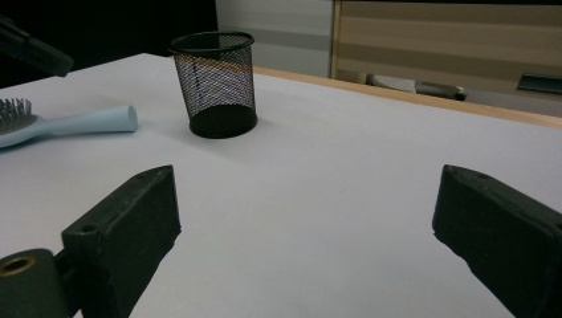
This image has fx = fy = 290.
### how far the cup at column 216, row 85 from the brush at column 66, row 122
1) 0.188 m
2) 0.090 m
1

